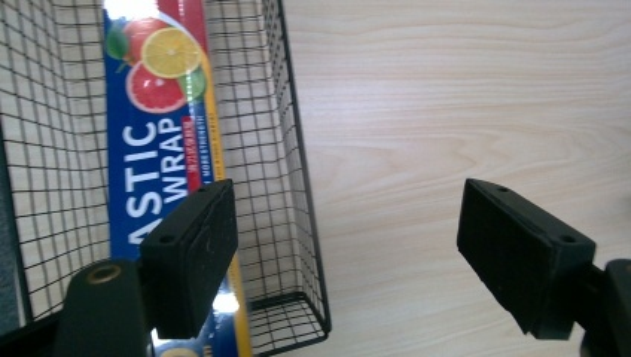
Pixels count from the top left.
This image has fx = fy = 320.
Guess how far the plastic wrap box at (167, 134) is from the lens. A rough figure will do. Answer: 15 centimetres
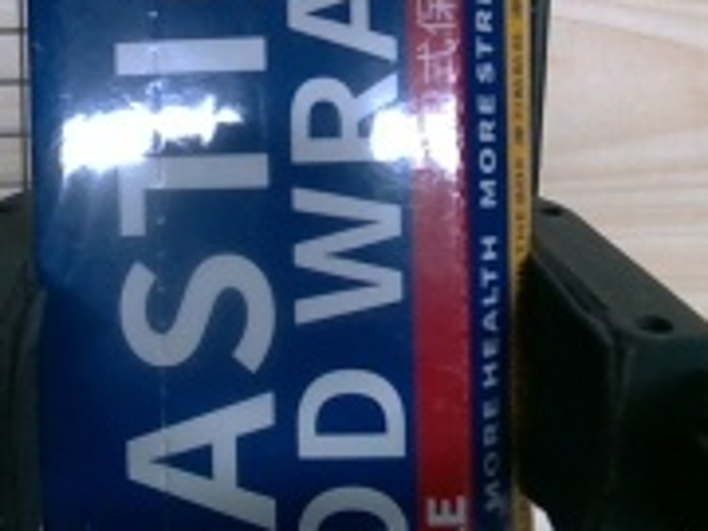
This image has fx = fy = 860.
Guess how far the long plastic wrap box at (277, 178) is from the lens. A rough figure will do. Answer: 8 centimetres
